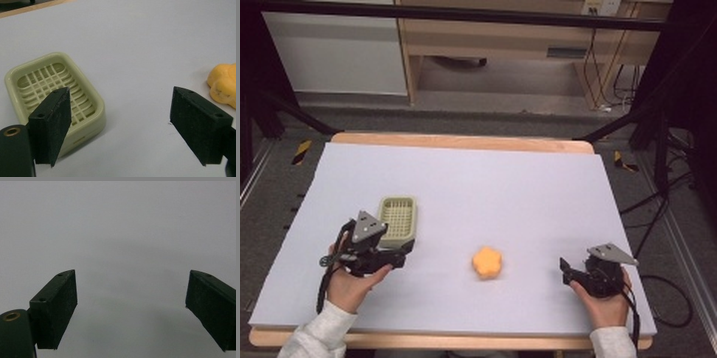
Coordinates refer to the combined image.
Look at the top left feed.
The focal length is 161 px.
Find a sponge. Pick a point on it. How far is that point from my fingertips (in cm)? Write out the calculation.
Where the fingertips would meet: at (117, 99), depth ~ 11.4 cm
Sponge: at (235, 86), depth ~ 18.6 cm
Ahead = object depth - fingertip depth = 18.6 - 11.4 = 7.2 cm
Right of the fingertips ~ 14.5 cm
Down from the fingertips ~ -1.0 cm
Total distance = sqrt(ahead**2 + right**2 + down**2) = sqrt(7.2**2 + 14.5**2 + (-1.0)**2) = 16.2 cm
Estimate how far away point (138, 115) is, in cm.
19.9
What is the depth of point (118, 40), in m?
0.293
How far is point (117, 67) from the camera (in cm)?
25.0
